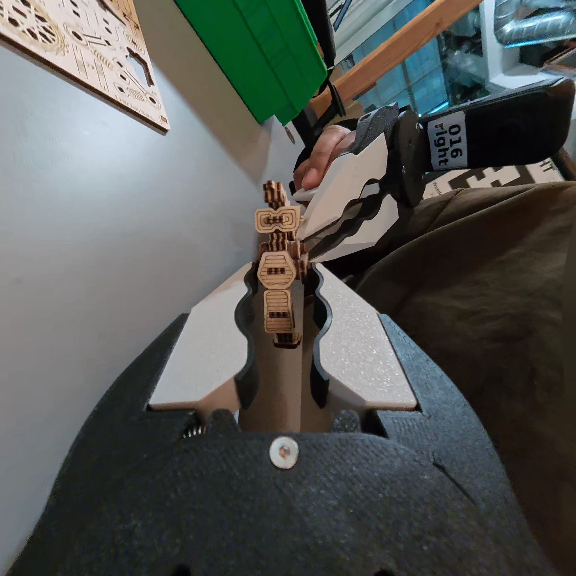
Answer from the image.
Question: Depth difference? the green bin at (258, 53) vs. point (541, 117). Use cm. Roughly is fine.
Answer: 13 centimeters

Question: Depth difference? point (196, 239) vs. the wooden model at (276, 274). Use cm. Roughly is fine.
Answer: 4 centimeters

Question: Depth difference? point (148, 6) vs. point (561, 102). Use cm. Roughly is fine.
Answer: 7 centimeters

